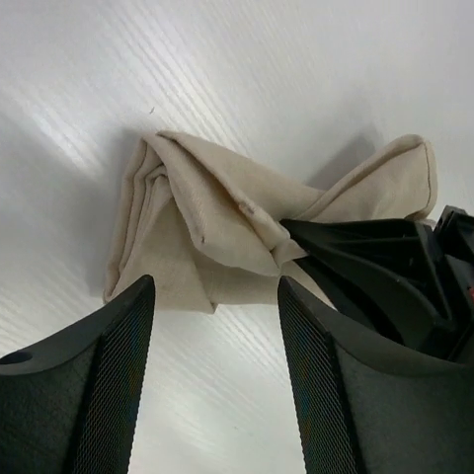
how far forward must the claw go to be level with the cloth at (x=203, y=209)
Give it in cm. 4.1 centimeters
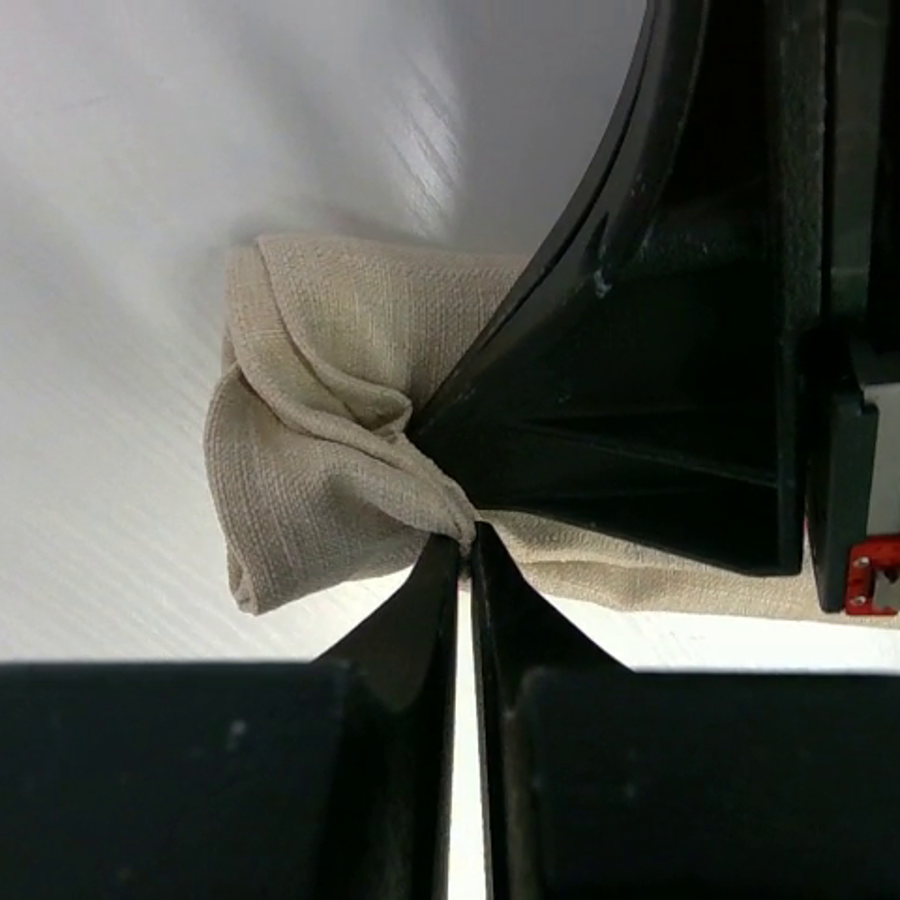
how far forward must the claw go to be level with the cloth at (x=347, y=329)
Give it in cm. 2.9 centimeters
